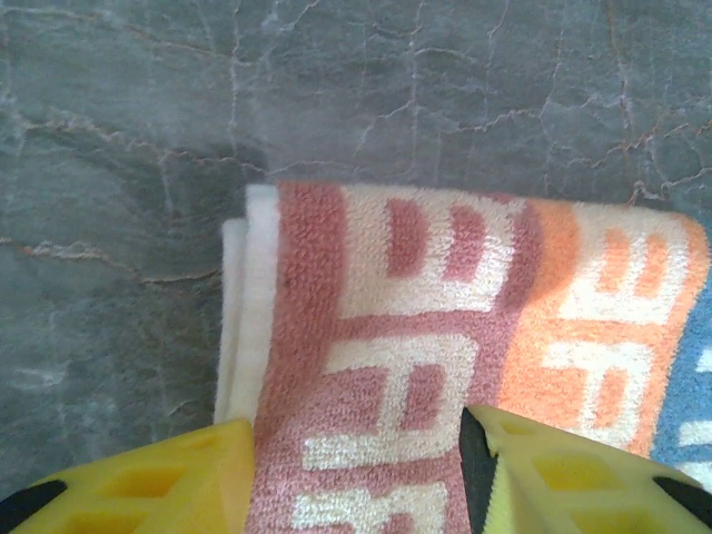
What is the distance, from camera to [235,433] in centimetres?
8.1

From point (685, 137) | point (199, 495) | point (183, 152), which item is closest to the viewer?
point (199, 495)

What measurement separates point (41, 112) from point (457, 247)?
0.09 metres

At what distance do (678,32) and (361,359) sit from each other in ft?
0.47

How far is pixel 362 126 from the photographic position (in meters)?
0.11

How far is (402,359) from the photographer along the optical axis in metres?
0.10

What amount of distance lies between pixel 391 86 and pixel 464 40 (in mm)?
25

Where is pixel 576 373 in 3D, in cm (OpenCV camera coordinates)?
(6.3, 3.0, 12.2)

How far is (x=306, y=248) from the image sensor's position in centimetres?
8.5

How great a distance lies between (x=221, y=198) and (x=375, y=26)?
0.188ft

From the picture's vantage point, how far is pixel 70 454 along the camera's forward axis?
0.335 feet

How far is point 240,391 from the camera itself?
0.300 ft

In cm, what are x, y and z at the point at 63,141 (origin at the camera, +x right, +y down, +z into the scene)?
(-6.1, -2.7, 9.2)

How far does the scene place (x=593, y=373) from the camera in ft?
0.41

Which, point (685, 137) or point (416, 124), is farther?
point (685, 137)

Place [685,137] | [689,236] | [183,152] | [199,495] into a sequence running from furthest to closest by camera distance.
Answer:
[685,137] > [689,236] > [183,152] > [199,495]

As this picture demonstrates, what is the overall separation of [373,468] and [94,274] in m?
0.08

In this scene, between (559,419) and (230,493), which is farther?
(559,419)

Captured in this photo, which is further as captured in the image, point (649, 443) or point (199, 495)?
point (649, 443)

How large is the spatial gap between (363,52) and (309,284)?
6.2 cm

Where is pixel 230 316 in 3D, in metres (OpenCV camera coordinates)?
(-0.024, 0.010, 0.089)

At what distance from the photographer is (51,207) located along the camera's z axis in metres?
0.09

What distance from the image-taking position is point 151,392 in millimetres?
106
